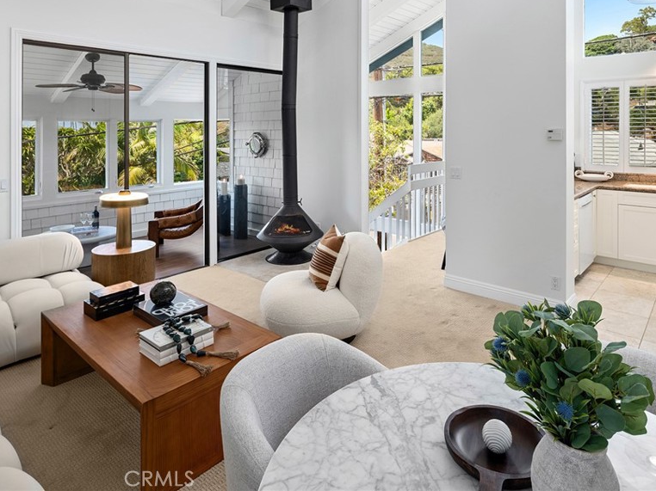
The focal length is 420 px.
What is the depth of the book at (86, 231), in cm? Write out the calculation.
Opposite edges: (70, 231), (98, 231)
Real span ≈ 33.5 cm
Span in the image = 98 - 70 = 28 px
Depth = focal length · real span / span in the image = 420 · 33.5 / 28 = 502.5 cm
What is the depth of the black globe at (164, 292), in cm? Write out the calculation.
Opposite edges: (149, 293), (177, 293)
Real span ≈ 17.4 cm
Span in the image = 177 - 149 = 28 px
Depth = focal length · real span / span in the image = 420 · 17.4 / 28 = 261.0 cm
